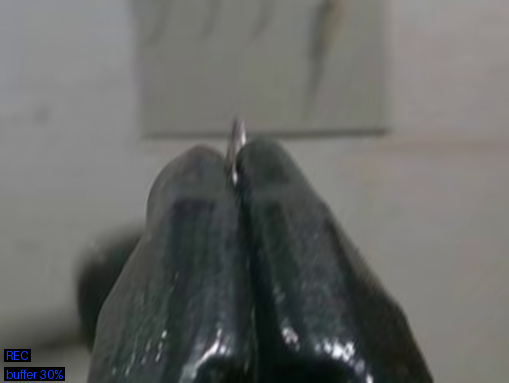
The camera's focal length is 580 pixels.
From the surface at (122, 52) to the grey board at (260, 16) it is 18.0 cm.
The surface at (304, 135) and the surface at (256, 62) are 10.1 cm apart.
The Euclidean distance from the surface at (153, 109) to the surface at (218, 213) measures 65.9 cm.
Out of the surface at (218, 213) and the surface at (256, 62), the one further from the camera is the surface at (256, 62).
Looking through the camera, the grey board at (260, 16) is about 64.9 cm away.
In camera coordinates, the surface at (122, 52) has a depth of 70.3 cm.
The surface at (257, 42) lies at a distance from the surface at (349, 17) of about 10.3 cm.
